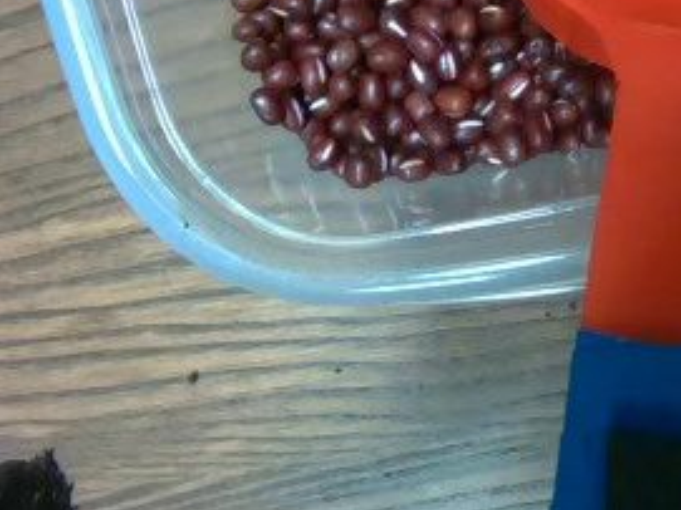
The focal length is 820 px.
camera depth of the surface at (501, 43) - 156 millimeters
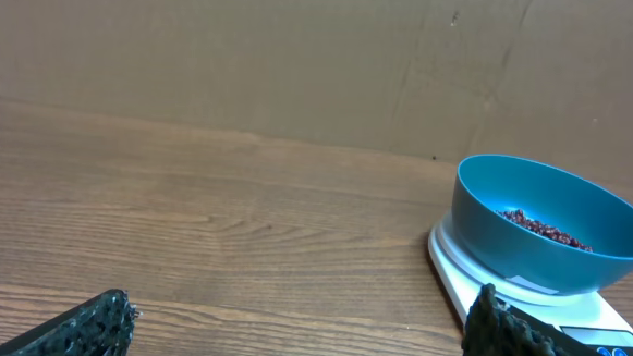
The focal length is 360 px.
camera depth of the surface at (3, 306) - 255 millimeters
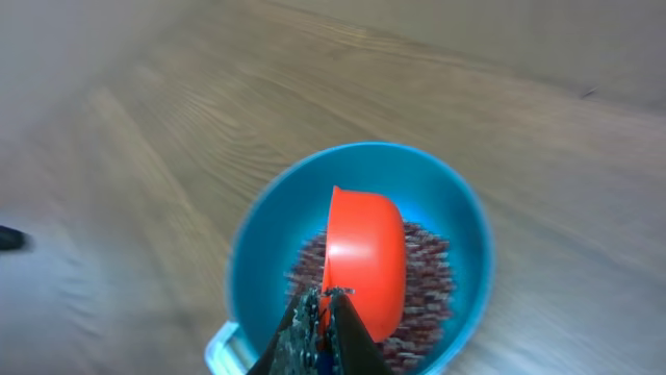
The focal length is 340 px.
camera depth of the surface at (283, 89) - 517 millimeters
